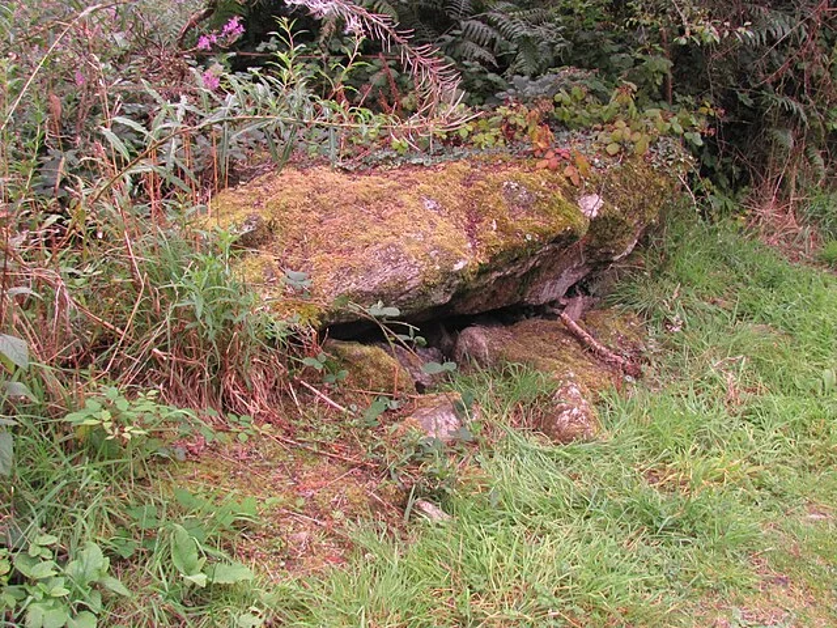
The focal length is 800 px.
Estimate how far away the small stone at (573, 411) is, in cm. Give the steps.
Endpoints: (568, 379), (568, 443)
Physical size ≈ 27.0 cm
Size in the image = 443 - 379 = 64 px
Distance from the camera = focal length * physical size / size in the image = 800 * 27.0 / 64 = 337.5 cm
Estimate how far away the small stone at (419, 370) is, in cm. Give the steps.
Endpoints: (393, 343), (427, 390)
Physical size ≈ 25.9 cm
Size in the image = sqrt((427 - 393)^2 + (390 - 343)^2) = 58 px
Distance from the camera = focal length * physical size / size in the image = 800 * 25.9 / 58 = 357.2 cm
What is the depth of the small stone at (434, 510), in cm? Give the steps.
Endpoints: (415, 501), (448, 521)
Physical size ≈ 13.4 cm
Size in the image = sqrt((448 - 415)^2 + (521 - 501)^2) = 39 px
Distance from the camera = focal length * physical size / size in the image = 800 * 13.4 / 39 = 274.9 cm
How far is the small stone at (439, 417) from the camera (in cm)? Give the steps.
Endpoints: (404, 420), (466, 420)
Physical size ≈ 25.0 cm
Size in the image = 466 - 404 = 62 px
Distance from the camera = focal length * physical size / size in the image = 800 * 25.0 / 62 = 322.6 cm
